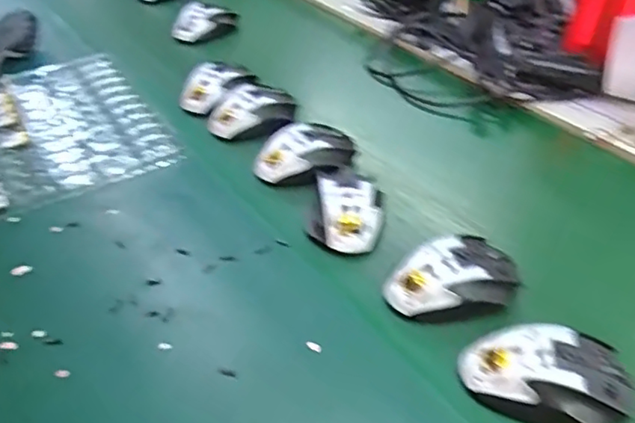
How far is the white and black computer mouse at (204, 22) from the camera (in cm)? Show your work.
Opposite edges: (173, 23), (237, 23)
Physical size ≈ 10.4 cm
Size in the image = 237 − 173 = 64 px
Focal length ≈ 580 px
Depth = focal length × physical size ÷ size in the image = 580 × 10.4 ÷ 64 = 94.2 cm
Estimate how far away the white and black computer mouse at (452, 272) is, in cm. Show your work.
Opposite edges: (382, 295), (516, 264)
Physical size ≈ 11.9 cm
Size in the image = √((516 − 382)² + (295 − 264)²) = 138 px
Depth = focal length × physical size ÷ size in the image = 580 × 11.9 ÷ 138 = 50.0 cm
